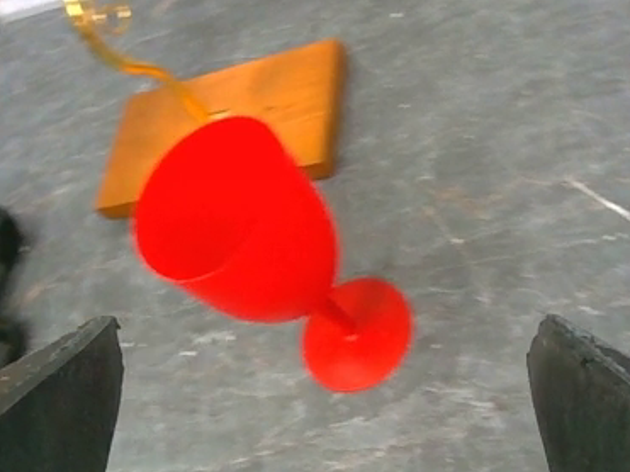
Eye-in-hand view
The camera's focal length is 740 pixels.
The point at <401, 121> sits 20.6in from the camera.
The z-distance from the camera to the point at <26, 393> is 4.0in.
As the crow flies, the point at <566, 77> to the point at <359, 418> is 10.1in.
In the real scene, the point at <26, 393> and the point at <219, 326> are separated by 16.1in, point to point.
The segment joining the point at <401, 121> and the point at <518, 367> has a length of 8.1in.
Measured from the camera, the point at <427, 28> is 22.0in away.
